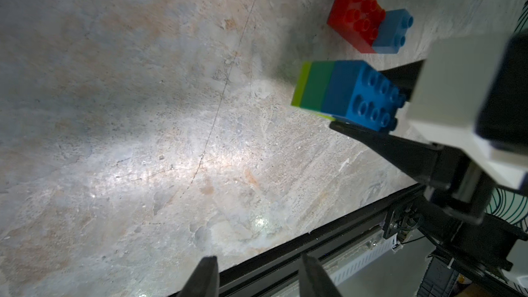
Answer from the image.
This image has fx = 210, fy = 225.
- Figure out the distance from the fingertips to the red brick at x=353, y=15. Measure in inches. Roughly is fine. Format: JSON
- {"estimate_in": 8}
